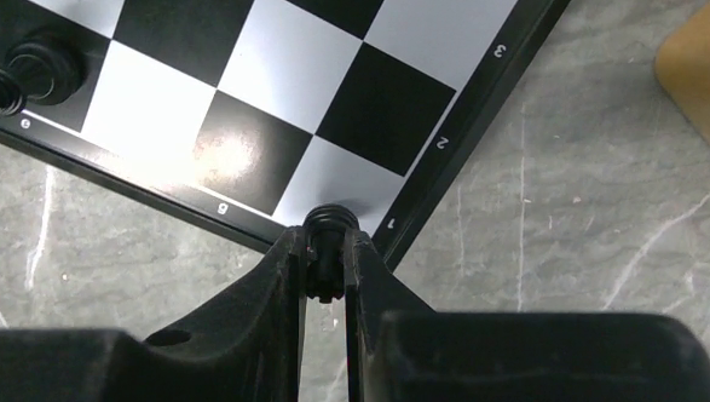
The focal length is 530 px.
true distance the surface at (229,17) to the surface at (196,237) = 8.5 centimeters
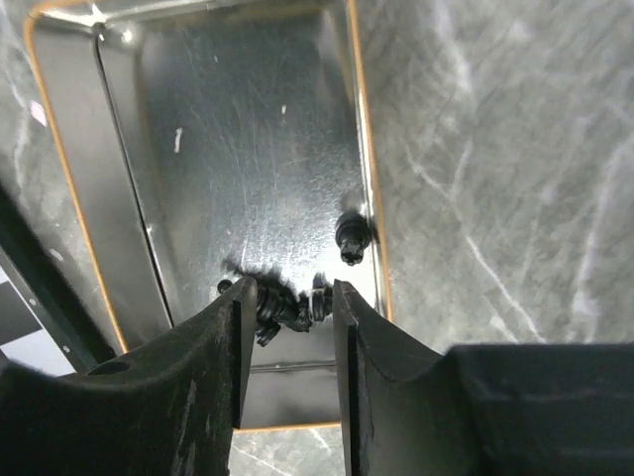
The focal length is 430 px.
true distance the surface at (528,59) to the surface at (85,294) = 25.4 centimeters
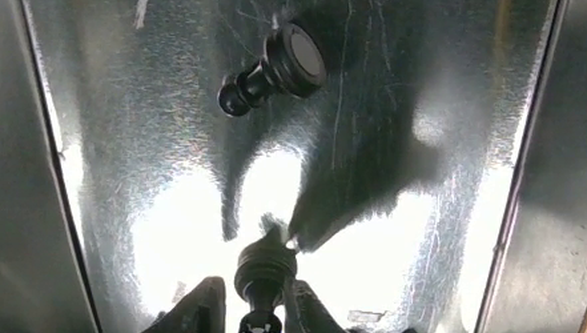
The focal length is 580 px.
true distance the surface at (61,9) to the surface at (133,155) = 3.7 centimeters
